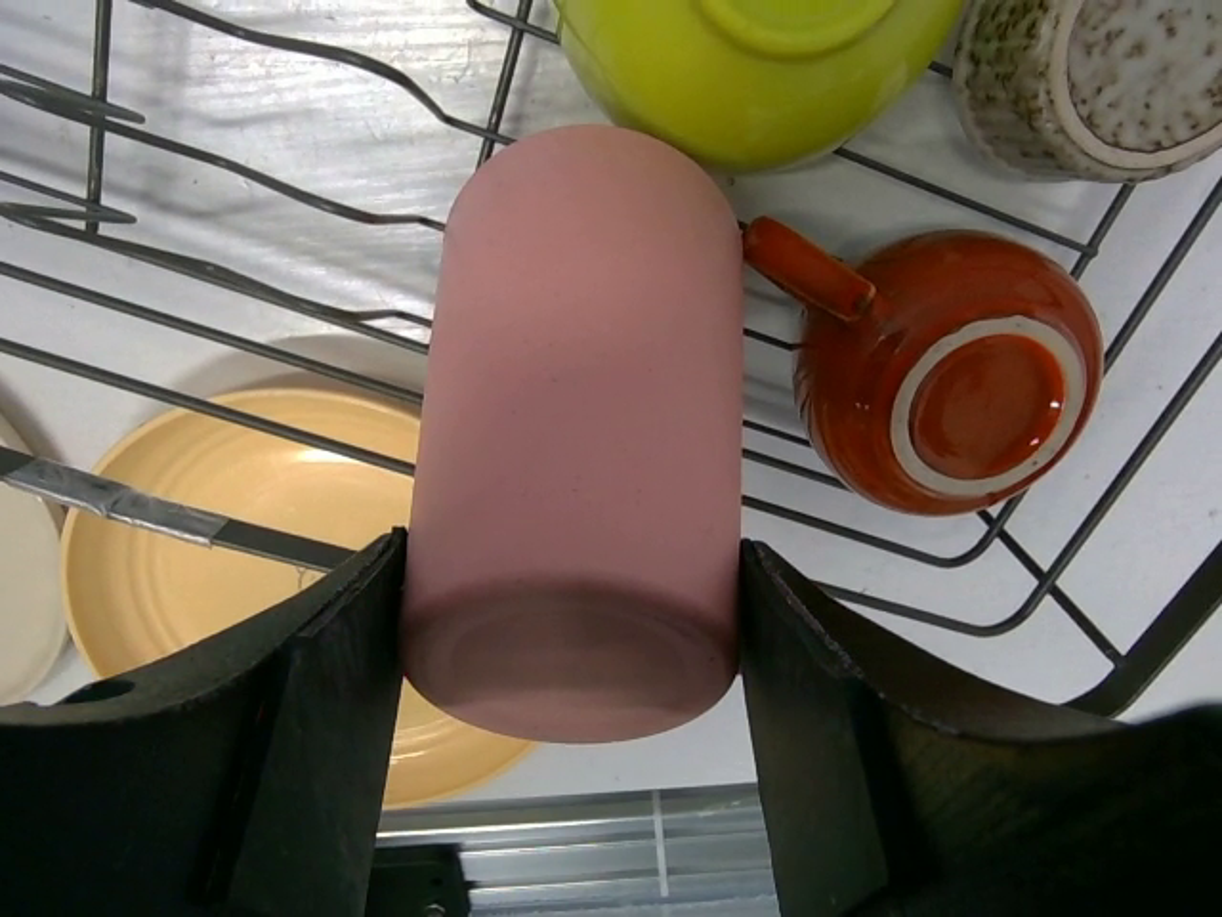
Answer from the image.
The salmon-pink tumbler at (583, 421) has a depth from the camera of 12 centimetres.
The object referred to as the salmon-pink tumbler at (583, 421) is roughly 13 centimetres long.
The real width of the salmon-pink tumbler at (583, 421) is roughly 6 centimetres.
